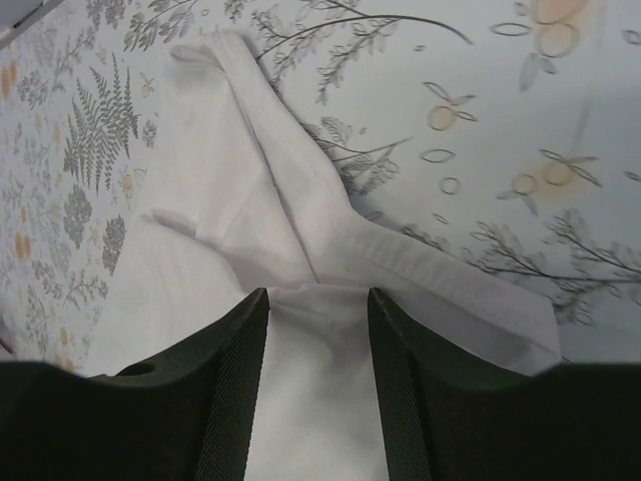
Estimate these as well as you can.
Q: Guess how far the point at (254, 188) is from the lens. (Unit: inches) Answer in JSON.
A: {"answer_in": 7.2}
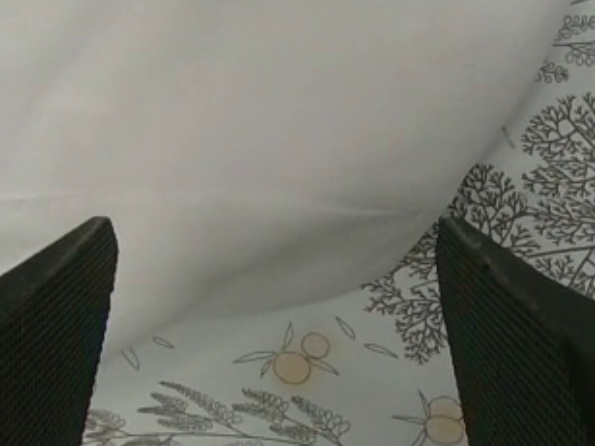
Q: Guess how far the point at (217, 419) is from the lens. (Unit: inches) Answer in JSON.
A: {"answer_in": 9.8}
